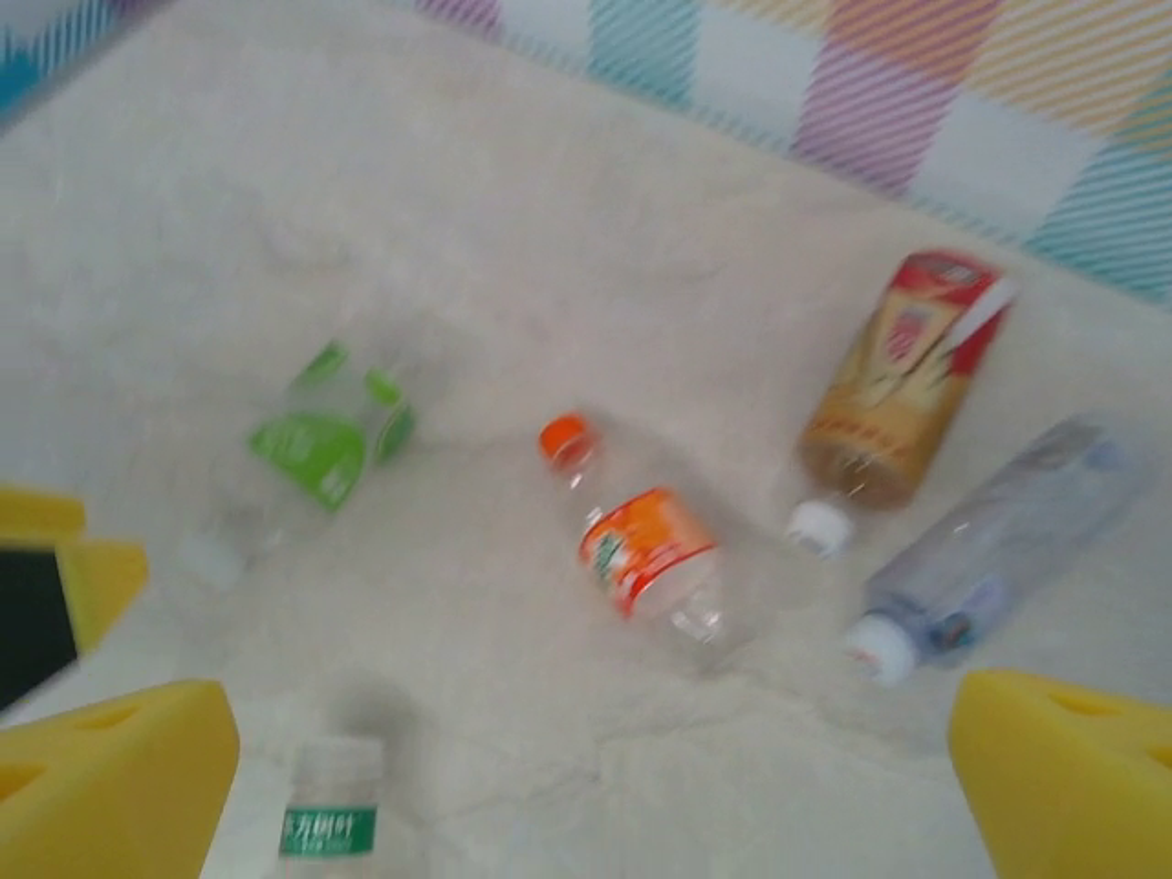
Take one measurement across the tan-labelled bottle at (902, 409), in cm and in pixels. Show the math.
Physical span ≈ 6.2 cm
Endpoints: (837, 373), (946, 433)
Span in pixels = sqrt((946 - 837)^2 + (433 - 373)^2) = 124 px
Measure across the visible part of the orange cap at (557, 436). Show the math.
Physical span ≈ 2.8 cm
Endpoints: (541, 447), (584, 420)
Span in pixels = sqrt((584 - 541)^2 + (447 - 420)^2) = 51 px
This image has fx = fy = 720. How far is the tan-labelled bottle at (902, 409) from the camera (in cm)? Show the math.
Depth = focal length * physical span / span in pixels = 720 * 6.2 / 124 = 36.0 cm
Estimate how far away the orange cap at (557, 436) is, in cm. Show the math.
Depth = focal length * physical span / span in pixels = 720 * 2.8 / 51 = 39.5 cm
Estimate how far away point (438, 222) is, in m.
0.499
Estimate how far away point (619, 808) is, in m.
0.345
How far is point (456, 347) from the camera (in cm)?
45.7
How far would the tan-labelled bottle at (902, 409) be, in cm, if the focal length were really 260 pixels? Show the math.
Depth = focal length * physical span / span in pixels = 260 * 6.2 / 124 = 13.0 cm
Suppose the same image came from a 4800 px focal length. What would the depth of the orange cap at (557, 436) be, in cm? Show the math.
Depth = focal length * physical span / span in pixels = 4800 * 2.8 / 51 = 263.5 cm
